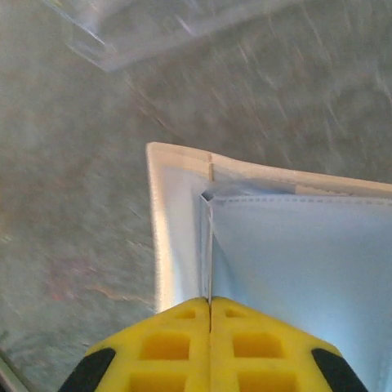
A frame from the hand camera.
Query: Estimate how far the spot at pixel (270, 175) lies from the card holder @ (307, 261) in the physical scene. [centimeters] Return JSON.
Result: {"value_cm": 4.4}
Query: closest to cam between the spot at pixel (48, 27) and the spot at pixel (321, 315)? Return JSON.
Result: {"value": "spot at pixel (321, 315)"}
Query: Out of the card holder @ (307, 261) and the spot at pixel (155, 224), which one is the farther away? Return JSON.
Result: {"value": "spot at pixel (155, 224)"}
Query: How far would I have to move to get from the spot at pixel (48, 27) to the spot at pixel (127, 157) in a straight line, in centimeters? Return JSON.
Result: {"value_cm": 21.7}
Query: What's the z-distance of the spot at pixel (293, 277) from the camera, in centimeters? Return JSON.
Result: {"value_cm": 13.2}
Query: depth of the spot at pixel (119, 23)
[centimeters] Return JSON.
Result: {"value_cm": 24.5}
